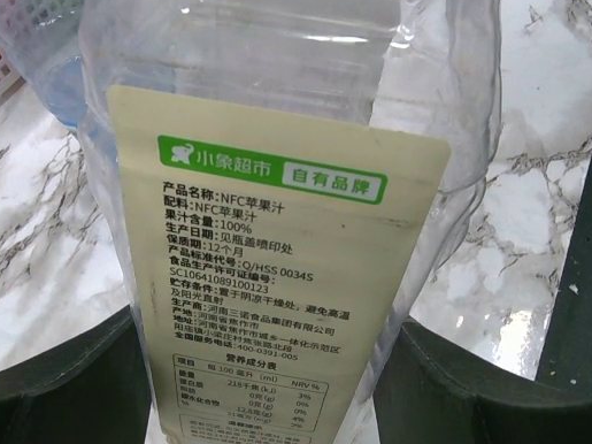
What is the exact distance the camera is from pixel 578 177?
276 mm

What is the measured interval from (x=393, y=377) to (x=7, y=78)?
381 mm

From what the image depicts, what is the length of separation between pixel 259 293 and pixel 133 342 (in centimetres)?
4.5

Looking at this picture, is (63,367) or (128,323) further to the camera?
(128,323)

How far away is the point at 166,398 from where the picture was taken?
11.7 cm

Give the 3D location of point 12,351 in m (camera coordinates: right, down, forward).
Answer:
(-0.162, 0.074, 0.247)

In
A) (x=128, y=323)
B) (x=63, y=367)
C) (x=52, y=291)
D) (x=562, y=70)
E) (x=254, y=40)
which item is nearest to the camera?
(x=254, y=40)

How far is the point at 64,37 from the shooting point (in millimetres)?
214

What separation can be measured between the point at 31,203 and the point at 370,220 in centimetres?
30.2

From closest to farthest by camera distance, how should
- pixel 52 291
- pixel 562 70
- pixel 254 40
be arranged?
1. pixel 254 40
2. pixel 52 291
3. pixel 562 70

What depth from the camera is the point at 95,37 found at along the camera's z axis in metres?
0.068

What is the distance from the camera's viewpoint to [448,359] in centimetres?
8.9

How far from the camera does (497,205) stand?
0.270 meters

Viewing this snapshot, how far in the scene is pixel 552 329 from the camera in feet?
0.765

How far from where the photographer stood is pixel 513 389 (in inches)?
2.82

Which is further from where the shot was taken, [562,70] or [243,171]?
[562,70]

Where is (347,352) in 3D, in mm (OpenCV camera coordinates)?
(11, 27, 94)

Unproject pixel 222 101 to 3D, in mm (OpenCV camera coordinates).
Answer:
(-10, -16, 62)

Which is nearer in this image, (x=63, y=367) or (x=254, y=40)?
(x=254, y=40)

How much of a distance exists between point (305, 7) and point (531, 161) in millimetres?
265

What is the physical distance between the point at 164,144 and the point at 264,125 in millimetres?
15

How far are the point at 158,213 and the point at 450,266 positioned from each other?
210mm

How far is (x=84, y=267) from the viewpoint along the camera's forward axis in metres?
0.272
